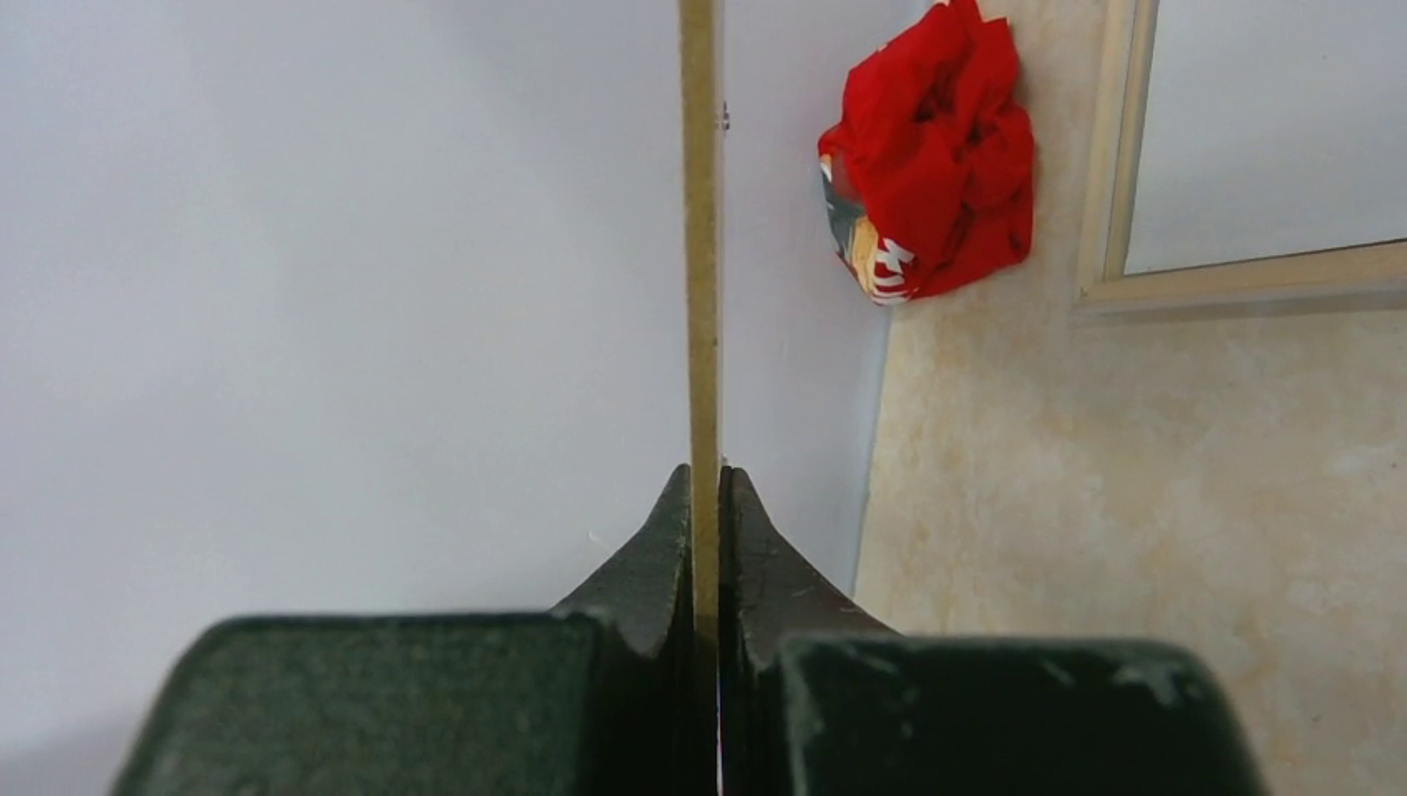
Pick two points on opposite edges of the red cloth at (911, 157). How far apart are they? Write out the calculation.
True size ≈ 14.7 cm
Edge pixels: (848, 177), (1027, 121)
Apparent size = sqrt((1027 - 848)^2 + (177 - 121)^2) = 188 px
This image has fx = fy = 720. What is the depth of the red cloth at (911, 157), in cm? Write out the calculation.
Distance = focal length * true size / apparent size = 720 * 14.7 / 188 = 56.3 cm
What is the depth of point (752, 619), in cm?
7.7
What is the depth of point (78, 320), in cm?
50.6
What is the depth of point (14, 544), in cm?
50.5
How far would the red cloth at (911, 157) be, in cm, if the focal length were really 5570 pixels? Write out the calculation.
Distance = focal length * true size / apparent size = 5570 * 14.7 / 188 = 435.5 cm
